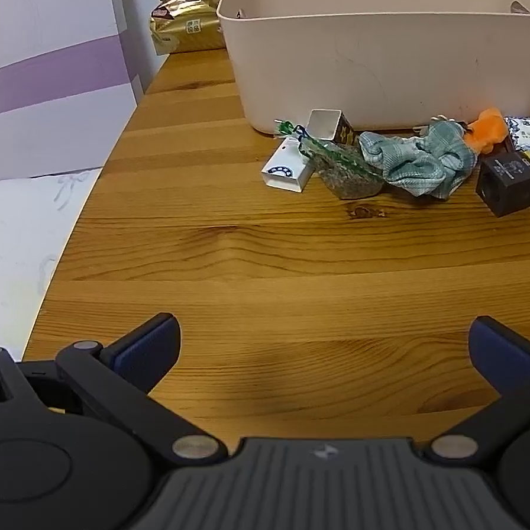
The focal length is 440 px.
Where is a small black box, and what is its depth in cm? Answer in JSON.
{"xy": [510, 183], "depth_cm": 28.3}
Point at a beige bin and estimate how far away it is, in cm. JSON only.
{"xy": [389, 41], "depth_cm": 30.4}
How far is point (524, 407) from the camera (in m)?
0.07
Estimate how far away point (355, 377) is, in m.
0.23
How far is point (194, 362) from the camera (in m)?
0.24
